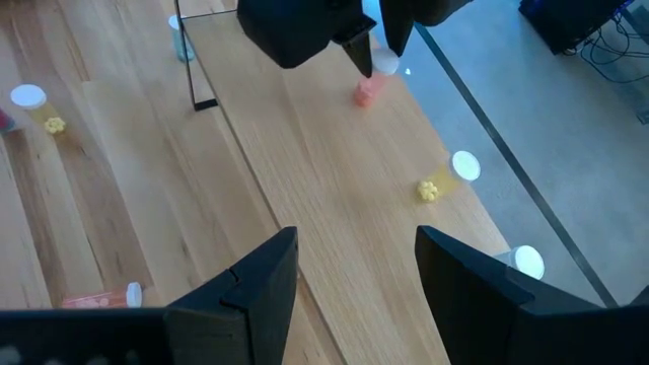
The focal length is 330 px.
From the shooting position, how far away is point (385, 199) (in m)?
0.306

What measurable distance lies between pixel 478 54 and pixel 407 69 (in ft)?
1.872

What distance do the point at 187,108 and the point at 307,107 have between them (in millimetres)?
211

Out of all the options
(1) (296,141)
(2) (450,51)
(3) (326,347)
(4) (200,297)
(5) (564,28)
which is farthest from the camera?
(5) (564,28)

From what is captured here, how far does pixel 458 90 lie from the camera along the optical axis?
1.897m

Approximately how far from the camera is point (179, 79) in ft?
1.488

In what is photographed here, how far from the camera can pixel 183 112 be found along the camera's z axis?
0.437 metres

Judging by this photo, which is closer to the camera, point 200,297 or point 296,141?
point 200,297

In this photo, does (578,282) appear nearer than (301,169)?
No

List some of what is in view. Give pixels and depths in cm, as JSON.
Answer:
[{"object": "pink-red bottle", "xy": [367, 88], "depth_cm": 32.1}]

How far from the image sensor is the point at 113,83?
0.424 m

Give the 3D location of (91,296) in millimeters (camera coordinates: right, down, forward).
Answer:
(-244, 116, 333)

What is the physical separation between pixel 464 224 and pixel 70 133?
456 mm

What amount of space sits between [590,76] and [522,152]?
107.6 centimetres

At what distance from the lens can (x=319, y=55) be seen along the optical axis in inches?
13.78

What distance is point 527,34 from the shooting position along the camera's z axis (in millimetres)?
2301

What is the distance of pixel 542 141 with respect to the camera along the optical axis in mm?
1926

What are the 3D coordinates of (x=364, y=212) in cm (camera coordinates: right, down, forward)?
(3.0, 2.6, 29.4)
